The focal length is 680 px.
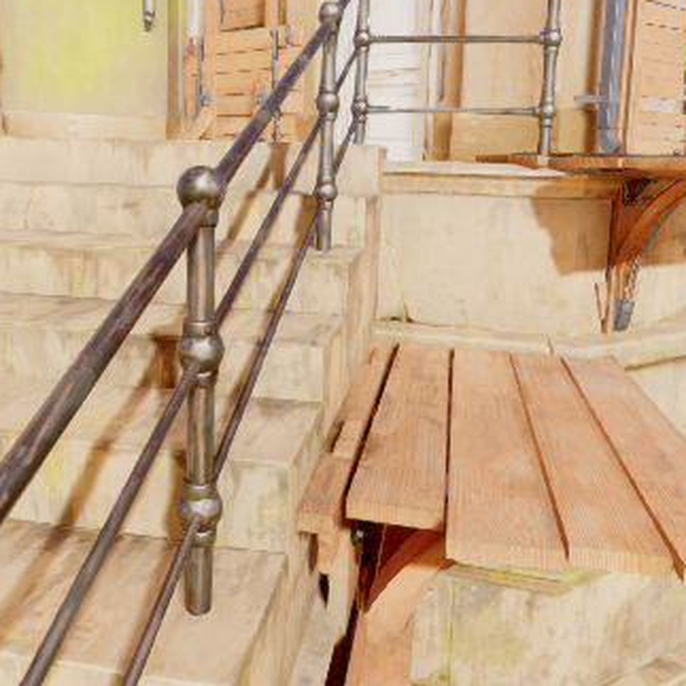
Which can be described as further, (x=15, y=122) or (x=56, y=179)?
(x=15, y=122)

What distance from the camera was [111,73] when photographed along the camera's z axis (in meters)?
8.68

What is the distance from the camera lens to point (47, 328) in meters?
2.36

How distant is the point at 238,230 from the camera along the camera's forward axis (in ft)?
10.3

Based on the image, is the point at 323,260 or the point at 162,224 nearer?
the point at 323,260

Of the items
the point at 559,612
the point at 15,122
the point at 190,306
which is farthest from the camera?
the point at 15,122

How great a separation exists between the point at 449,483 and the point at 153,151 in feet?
8.07

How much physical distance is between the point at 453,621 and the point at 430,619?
135mm

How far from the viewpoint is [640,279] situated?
3894 mm

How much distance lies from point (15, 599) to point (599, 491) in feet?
5.26

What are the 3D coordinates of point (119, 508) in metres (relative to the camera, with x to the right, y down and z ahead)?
(-0.37, 0.26, 1.17)

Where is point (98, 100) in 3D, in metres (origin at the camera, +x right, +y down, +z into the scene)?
(-3.28, -3.27, 8.69)

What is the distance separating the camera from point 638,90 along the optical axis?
635 centimetres

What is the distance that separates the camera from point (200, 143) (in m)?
3.53

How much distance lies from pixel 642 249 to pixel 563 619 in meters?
2.11

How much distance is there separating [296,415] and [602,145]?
4817 mm

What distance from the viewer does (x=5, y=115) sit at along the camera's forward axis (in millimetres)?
8153

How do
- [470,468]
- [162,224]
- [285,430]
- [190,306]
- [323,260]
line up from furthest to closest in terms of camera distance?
[162,224] > [323,260] > [470,468] > [285,430] > [190,306]

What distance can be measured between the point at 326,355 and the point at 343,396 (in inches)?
19.4

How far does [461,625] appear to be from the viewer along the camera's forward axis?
419 cm

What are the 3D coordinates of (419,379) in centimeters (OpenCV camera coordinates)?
(34, 14, 311)

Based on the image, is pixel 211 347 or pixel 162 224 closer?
pixel 211 347

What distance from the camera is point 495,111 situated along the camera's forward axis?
3.47 m
